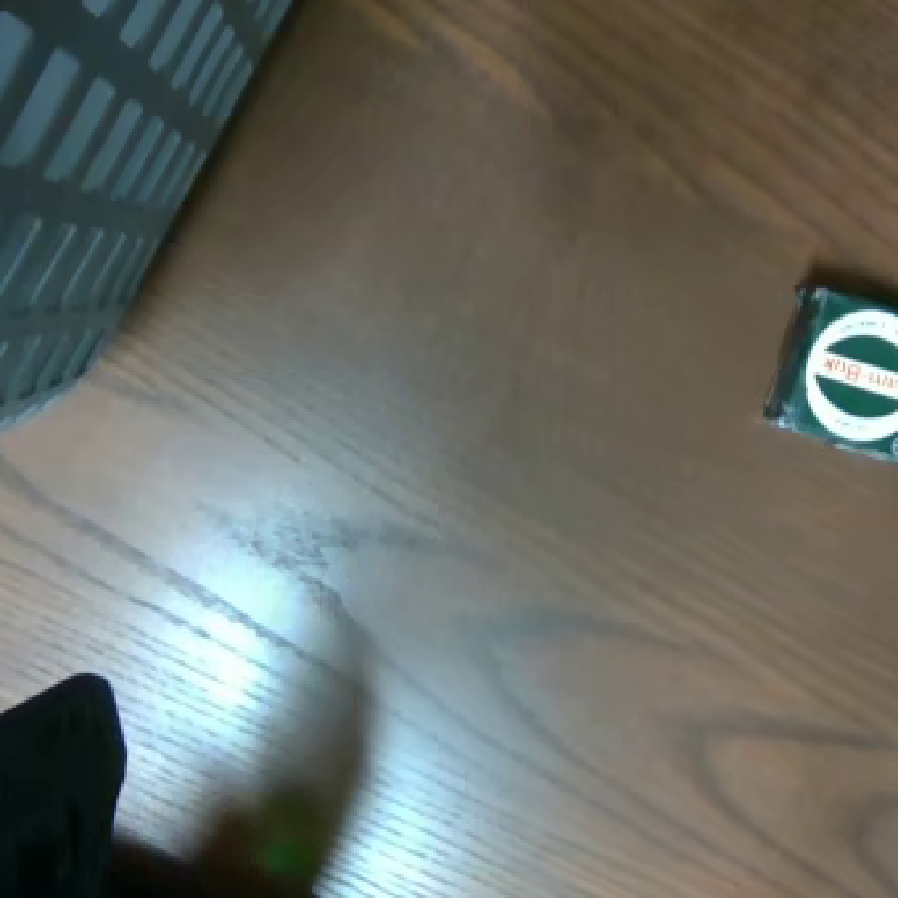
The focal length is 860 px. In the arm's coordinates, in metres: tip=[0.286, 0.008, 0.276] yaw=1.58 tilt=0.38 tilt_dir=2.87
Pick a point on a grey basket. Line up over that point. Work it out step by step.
Grey basket: pixel (14, 106)
Where the gripper would land: (453, 442)
Offset right in the picture ≈ -0.093 m
Offset up in the picture ≈ 0.090 m
Picture right, in the arm's axes = (cos(yaw), sin(yaw)) = (cos(1.58), sin(1.58)) = (-0.009, 1.000)
Picture up, in the arm's axes = (-sin(yaw), cos(yaw)) = (-1.000, -0.009)
Move = offset right * picture right + offset up * picture up = -0.093 * (-0.009, 1.000) + 0.090 * (-1.000, -0.009) = (-0.089, -0.094) m
New position = tip + move = (0.286, 0.008) + (-0.089, -0.094) = (0.197, -0.086) m
Distance to move = sqrt((-0.089)^2 + (-0.094)^2) = 0.129 m
Lined up before the move (within 0.02 m)? 0.129 >= 0.02, so no
